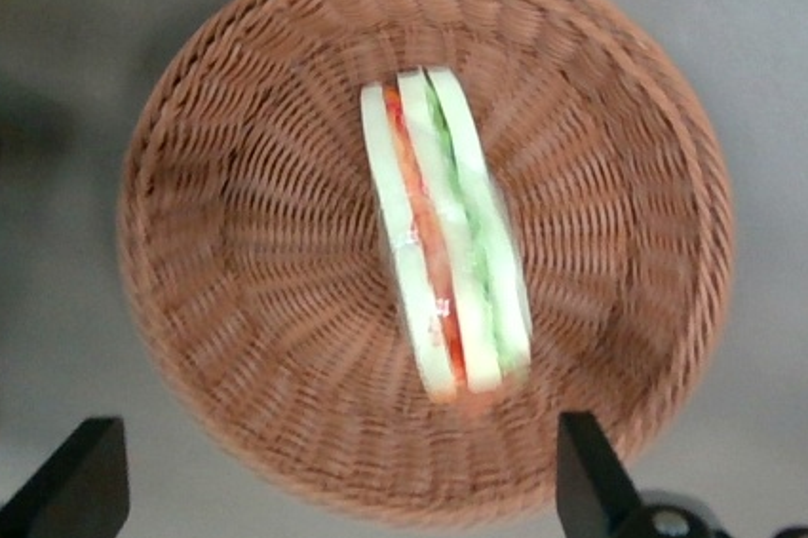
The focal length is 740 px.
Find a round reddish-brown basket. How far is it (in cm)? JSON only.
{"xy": [248, 288], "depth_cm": 40.3}
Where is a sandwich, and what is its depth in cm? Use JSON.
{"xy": [445, 238], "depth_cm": 30.5}
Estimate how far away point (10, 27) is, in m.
0.39
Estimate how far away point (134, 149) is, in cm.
34.1
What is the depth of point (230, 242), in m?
0.40
